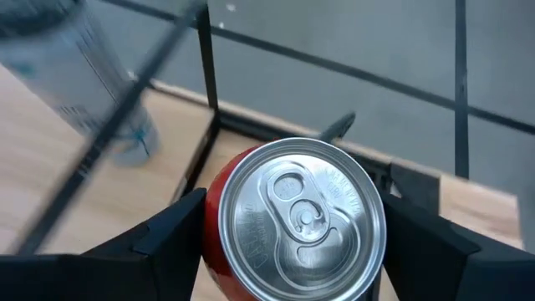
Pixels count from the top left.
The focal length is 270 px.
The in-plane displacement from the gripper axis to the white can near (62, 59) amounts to 121mm left and 51mm up.
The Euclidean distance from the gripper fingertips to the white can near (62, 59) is 144mm.
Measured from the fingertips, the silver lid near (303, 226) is 26mm away.
